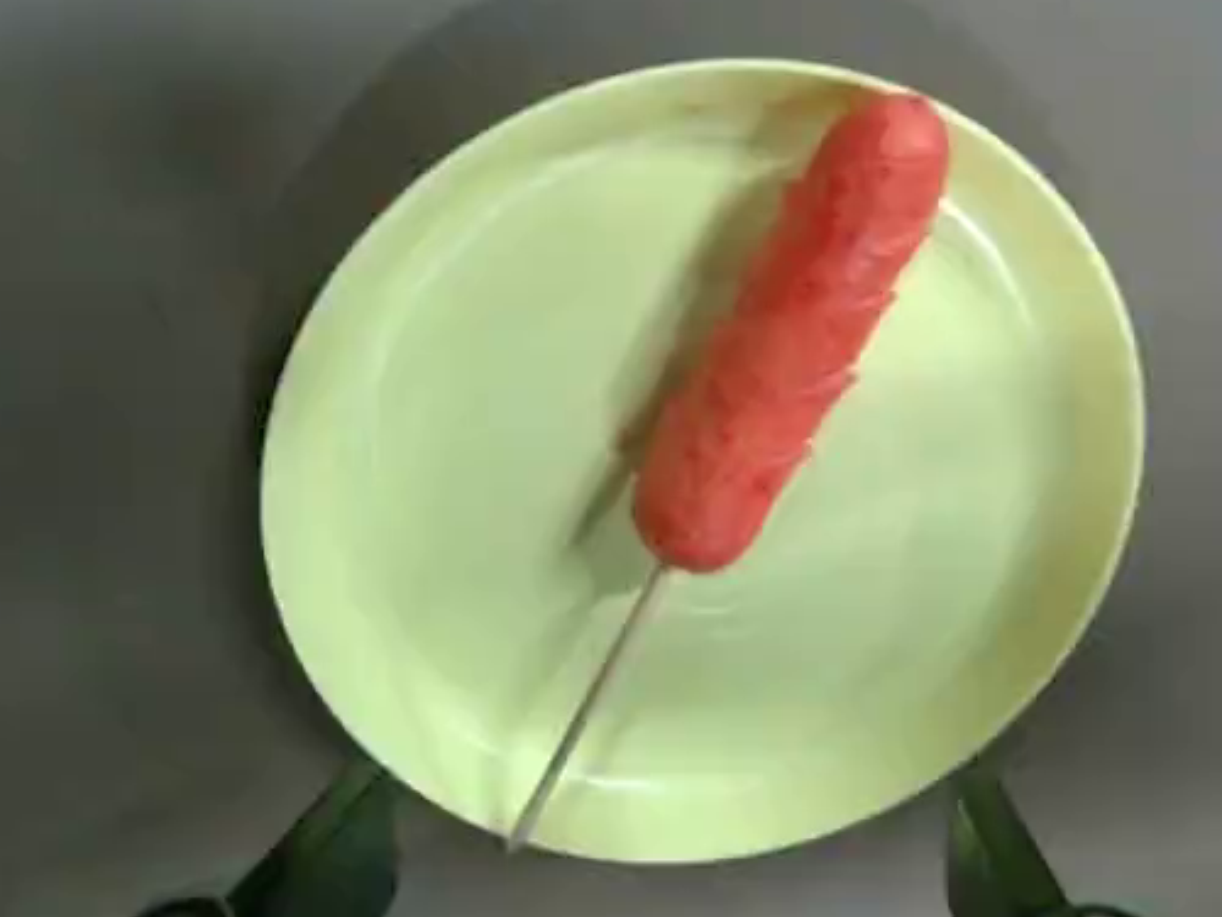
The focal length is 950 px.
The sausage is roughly 2.4 cm across.
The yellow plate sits 19.3 cm from the camera.
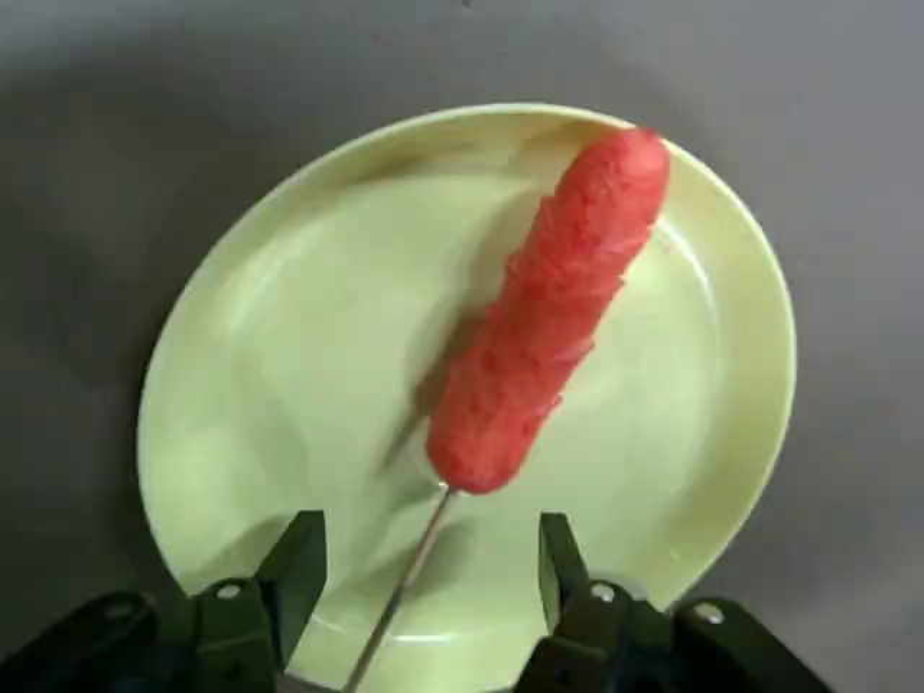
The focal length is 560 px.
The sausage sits 12.1 cm from the camera.
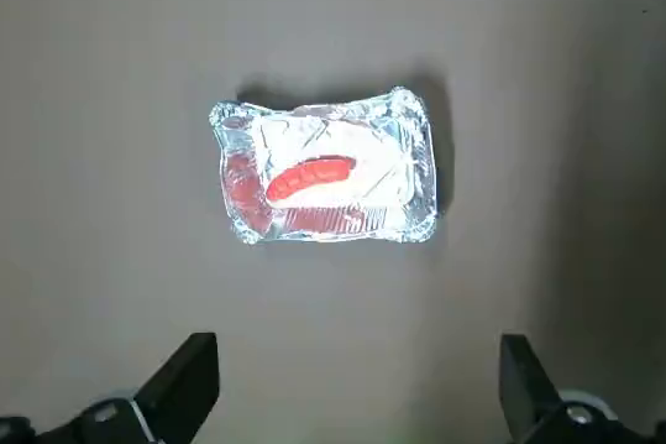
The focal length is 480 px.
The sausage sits 52.3 cm from the camera.
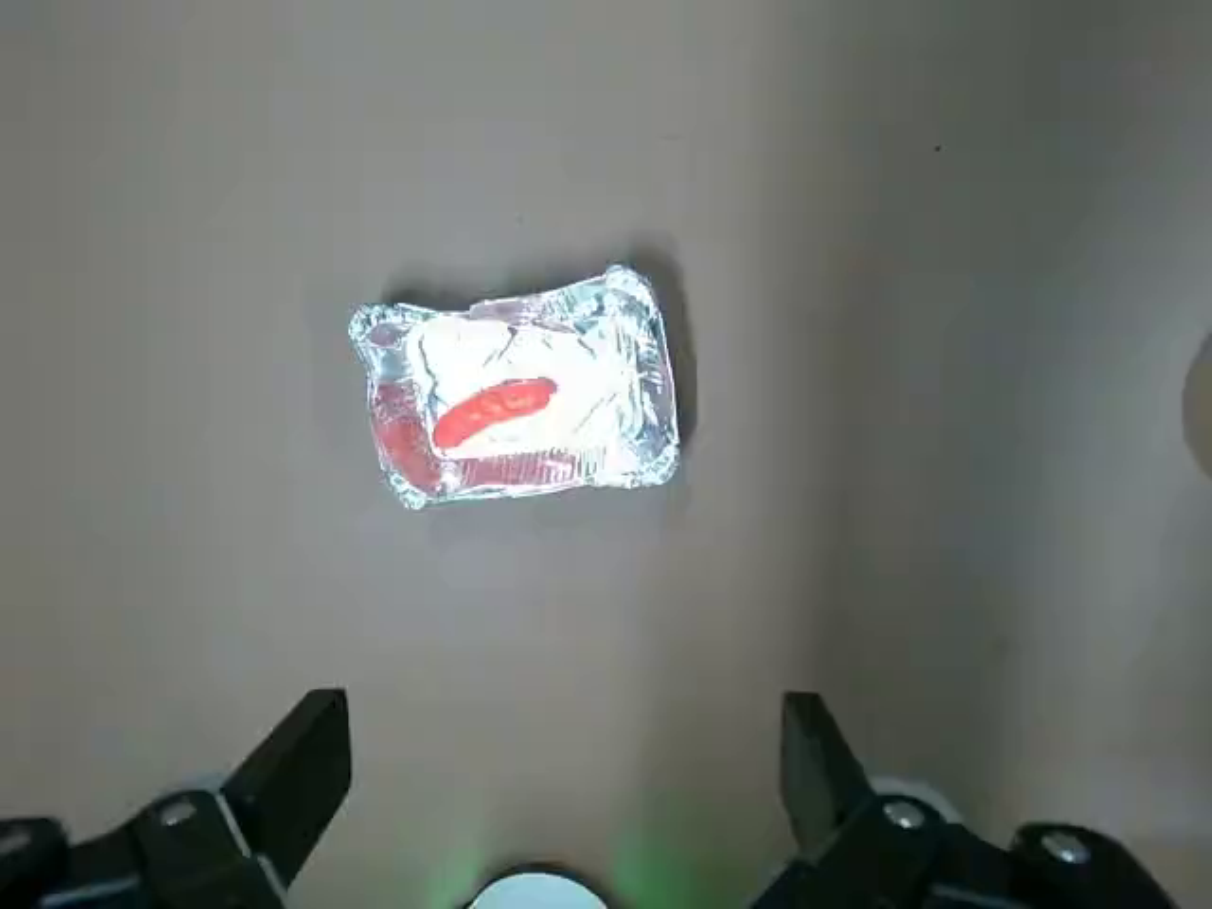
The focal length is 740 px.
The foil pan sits 53.4 cm from the camera.
